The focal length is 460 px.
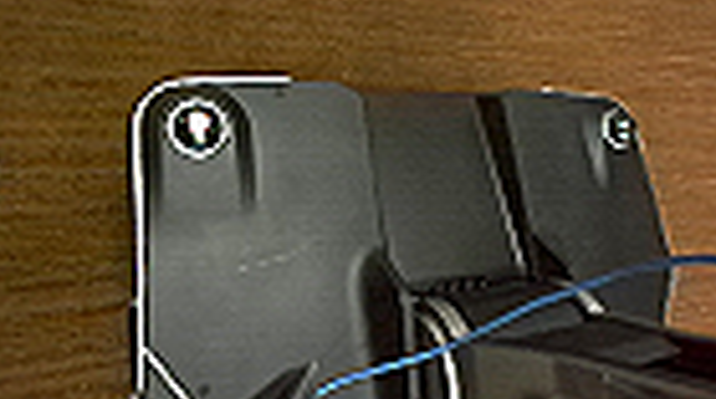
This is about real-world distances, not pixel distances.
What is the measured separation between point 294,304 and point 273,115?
188 millimetres

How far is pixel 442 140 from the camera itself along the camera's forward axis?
57.9cm

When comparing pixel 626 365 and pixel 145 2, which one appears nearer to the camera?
pixel 626 365

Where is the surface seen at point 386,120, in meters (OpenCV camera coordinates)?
(0.035, -0.097, 0.565)

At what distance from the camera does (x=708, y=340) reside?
1.027 ft

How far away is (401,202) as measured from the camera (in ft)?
1.733

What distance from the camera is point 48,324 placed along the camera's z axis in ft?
1.738

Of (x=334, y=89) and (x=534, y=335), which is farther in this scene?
(x=334, y=89)

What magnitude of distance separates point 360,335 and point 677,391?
0.865 ft

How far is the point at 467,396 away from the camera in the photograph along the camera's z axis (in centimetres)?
37.5

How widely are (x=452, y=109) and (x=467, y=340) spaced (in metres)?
0.332

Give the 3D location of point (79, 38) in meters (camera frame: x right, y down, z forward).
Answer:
(-0.360, -0.209, 0.615)

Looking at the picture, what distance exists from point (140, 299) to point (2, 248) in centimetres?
27.5

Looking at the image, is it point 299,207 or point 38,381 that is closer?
point 299,207

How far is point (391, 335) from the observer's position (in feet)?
1.458

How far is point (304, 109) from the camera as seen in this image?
48.4 centimetres

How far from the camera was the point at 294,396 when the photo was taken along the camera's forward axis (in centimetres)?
10.5
